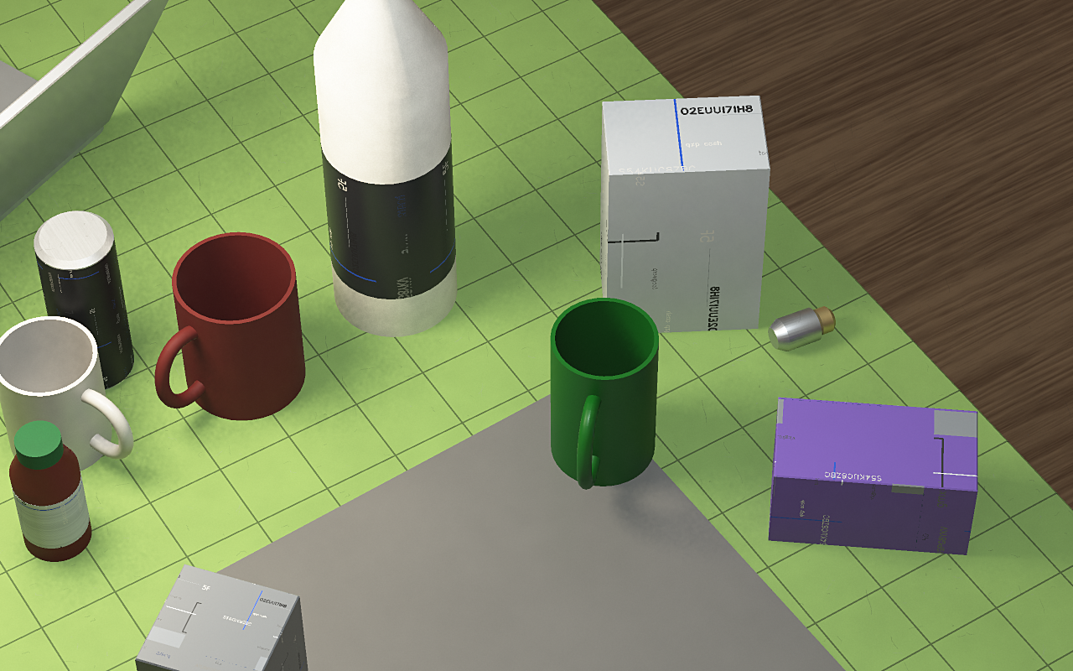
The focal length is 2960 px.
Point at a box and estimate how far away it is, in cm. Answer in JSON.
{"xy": [873, 475], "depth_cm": 190.9}
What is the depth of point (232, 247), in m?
2.018
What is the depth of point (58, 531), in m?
1.931
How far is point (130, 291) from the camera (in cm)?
211.1
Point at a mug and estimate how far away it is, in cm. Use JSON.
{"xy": [235, 351], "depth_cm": 197.8}
